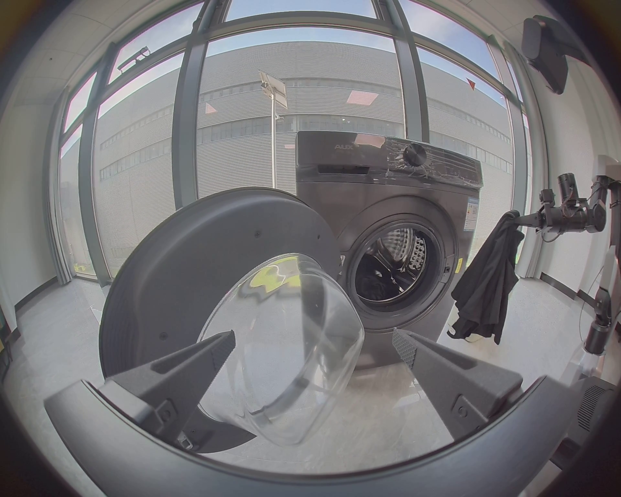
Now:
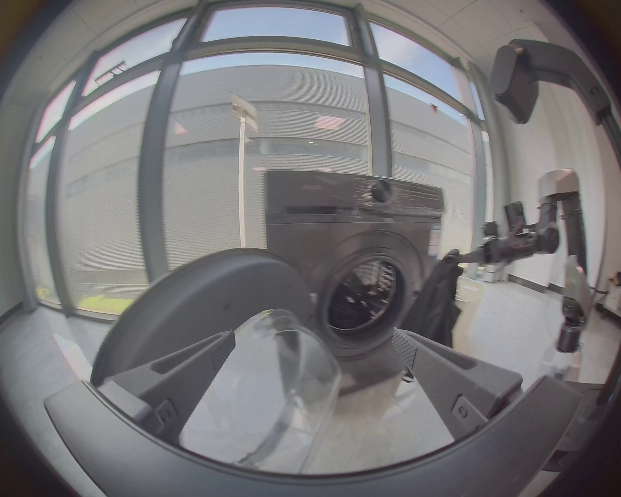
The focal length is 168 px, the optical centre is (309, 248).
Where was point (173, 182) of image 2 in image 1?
[208, 158]
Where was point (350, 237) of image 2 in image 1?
[382, 199]
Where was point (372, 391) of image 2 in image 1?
[392, 373]
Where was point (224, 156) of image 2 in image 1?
[256, 134]
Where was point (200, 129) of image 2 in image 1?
[232, 108]
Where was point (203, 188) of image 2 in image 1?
[237, 163]
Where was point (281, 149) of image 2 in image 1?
[313, 124]
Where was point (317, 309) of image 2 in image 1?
[345, 272]
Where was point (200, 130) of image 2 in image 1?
[232, 109]
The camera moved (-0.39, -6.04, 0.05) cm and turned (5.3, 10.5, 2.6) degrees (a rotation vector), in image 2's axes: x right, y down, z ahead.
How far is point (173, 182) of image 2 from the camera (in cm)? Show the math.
Match in image 1: (208, 158)
Lens distortion: too large to triangulate
Estimated depth ≈ 83.3 cm
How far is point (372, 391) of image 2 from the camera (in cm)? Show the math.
Match in image 1: (392, 373)
Lens distortion: too large to triangulate
Estimated depth ≈ 57.2 cm
